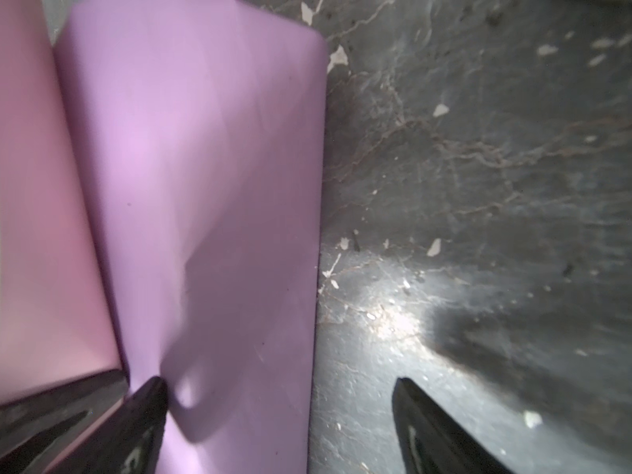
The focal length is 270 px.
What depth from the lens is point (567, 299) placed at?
9.0cm

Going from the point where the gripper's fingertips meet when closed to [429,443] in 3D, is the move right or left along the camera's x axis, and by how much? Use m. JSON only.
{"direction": "right", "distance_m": 0.044}

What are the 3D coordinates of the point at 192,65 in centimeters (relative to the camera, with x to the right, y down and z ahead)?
(-3.2, -4.1, 6.4)

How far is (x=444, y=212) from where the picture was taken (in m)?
0.10

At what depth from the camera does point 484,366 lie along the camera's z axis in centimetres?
10.5

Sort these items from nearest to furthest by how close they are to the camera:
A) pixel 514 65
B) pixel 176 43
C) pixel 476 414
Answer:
1. pixel 176 43
2. pixel 514 65
3. pixel 476 414

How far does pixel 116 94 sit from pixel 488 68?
0.366 ft

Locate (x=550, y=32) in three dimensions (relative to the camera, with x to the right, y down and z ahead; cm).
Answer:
(6.2, -5.2, 8.1)

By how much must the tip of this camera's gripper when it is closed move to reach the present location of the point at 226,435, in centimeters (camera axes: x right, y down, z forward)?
(-2.2, 2.1, 0.6)

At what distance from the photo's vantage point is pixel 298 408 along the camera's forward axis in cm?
13.9

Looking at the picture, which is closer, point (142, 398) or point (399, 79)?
point (142, 398)

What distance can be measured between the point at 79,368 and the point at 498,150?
0.560 feet

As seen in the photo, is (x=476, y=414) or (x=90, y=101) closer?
(x=90, y=101)

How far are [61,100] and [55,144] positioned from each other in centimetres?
1.6

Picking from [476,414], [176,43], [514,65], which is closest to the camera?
[176,43]

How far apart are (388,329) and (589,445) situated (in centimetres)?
6.3

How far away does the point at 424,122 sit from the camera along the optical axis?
10.0cm

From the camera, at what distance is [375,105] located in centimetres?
10.7

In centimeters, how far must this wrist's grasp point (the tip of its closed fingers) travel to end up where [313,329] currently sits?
4.6

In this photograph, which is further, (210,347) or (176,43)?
(210,347)

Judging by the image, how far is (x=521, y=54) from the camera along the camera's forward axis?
0.08m

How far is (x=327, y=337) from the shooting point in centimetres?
14.1

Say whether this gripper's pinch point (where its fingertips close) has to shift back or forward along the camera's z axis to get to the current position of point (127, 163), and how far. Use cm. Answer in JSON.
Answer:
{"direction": "back", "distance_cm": 2.0}

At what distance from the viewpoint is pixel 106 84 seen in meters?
0.07

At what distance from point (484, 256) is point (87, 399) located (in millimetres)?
157

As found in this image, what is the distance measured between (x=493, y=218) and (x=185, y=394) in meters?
0.12

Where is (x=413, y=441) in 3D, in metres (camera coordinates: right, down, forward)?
(0.029, 0.059, 0.086)
